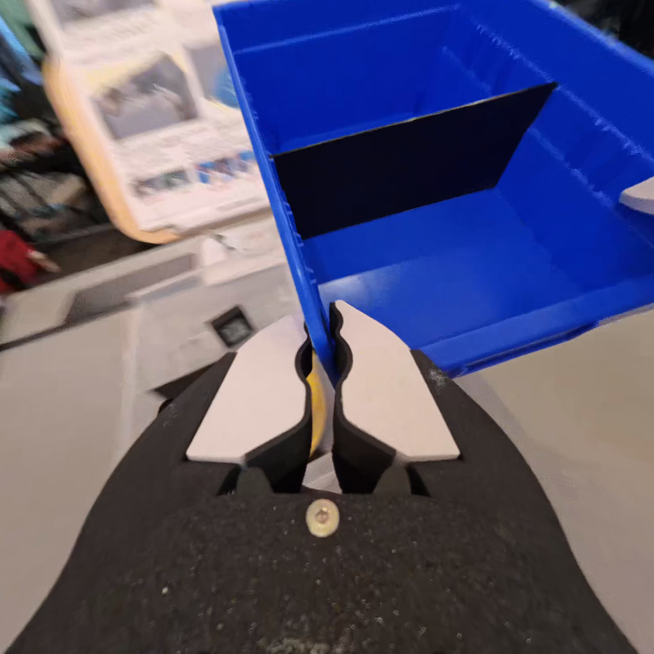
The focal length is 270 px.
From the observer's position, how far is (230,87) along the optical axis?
1.201 ft

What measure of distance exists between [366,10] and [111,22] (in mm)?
329

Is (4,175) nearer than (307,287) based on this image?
No

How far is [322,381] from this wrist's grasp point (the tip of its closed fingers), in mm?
220

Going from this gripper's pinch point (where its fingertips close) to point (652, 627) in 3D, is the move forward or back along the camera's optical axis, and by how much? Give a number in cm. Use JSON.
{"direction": "forward", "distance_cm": 5.1}

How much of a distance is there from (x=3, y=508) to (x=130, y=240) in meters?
2.27

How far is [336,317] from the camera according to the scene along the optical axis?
0.12m

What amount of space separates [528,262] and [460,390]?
190mm

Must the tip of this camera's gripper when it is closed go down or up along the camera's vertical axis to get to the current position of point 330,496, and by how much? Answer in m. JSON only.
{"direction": "down", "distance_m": 0.042}

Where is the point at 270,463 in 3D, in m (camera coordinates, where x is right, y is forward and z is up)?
(-0.014, 0.067, -0.033)

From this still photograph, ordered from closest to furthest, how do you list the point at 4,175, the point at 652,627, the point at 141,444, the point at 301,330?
the point at 141,444, the point at 301,330, the point at 652,627, the point at 4,175

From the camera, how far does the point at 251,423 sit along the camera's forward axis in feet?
0.23

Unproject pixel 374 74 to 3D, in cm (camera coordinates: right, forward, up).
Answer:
(4.4, 25.5, 23.5)

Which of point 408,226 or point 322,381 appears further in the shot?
point 322,381

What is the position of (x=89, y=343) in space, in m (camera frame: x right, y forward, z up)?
(-0.399, 0.461, -0.028)

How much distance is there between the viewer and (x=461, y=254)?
21.8 cm

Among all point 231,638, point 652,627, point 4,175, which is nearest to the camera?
point 231,638

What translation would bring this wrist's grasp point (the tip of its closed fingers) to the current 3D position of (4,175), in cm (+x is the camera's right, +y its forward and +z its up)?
(-203.7, 159.3, 94.6)

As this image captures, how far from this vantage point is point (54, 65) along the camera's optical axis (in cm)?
33.1

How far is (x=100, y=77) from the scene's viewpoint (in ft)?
1.12

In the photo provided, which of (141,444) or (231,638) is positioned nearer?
(231,638)

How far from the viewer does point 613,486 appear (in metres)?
0.24

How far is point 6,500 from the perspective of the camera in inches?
12.57

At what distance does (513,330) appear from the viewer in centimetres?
13.3

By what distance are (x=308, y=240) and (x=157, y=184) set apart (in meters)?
0.30

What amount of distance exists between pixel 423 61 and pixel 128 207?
0.40 m

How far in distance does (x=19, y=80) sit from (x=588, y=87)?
2088 mm
